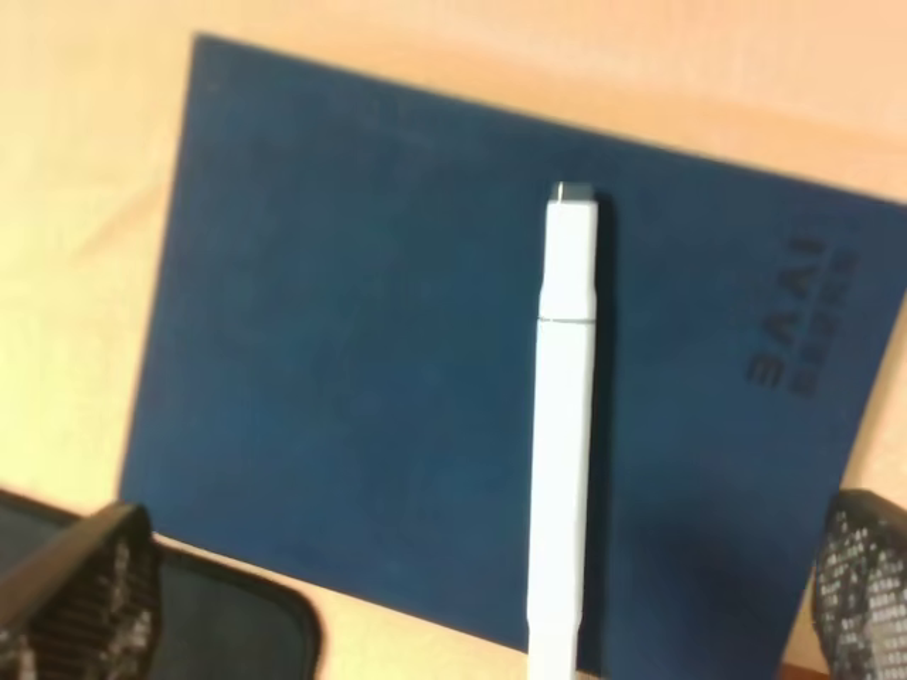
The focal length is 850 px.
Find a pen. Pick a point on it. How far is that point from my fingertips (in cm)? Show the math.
Where the fingertips would meet: at (483, 564), depth ~ 12.0 cm
Pen: at (564, 425), depth ~ 23.2 cm
Forward = object depth - fingertip depth = 23.2 - 12.0 = 11.2 cm
Right of the fingertips ~ 2.7 cm
Down from the fingertips ~ -0.9 cm
Straight-line distance = sqrt(forward**2 + right**2 + down**2) = sqrt(11.2**2 + 2.7**2 + (-0.9)**2) = 11.6 cm
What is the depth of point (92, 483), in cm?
29.1
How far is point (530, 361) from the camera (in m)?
0.246
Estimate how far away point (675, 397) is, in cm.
24.1
